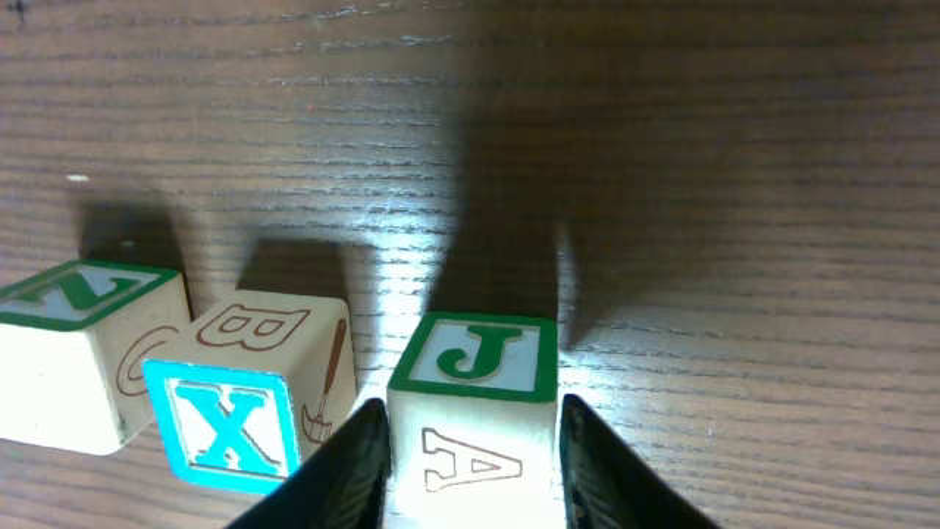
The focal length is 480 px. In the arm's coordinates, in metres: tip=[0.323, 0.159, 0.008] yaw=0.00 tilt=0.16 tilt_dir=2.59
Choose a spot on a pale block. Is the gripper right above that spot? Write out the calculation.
Pale block: at (475, 376)
Spot straight below the gripper: (464, 437)
Offset right in the image ≈ 0.002 m
Offset up in the image ≈ 0.015 m
Image right, in the arm's axes = (cos(yaw), sin(yaw)) = (cos(0.00), sin(0.00)) = (1.000, 0.000)
Image up, in the arm's axes = (-sin(yaw), cos(yaw)) = (0.000, 1.000)
Move = offset right × image right + offset up × image up = 0.002 × (1.000, 0.000) + 0.015 × (0.000, 1.000) = (0.002, 0.015) m
Target = tip + move = (0.323, 0.159) + (0.002, 0.015) = (0.325, 0.174) m
Length of the move = √(0.002² + 0.015²) = 0.015 m
Lined up (within 0.02 m)? 0.015 < 0.02, so yes
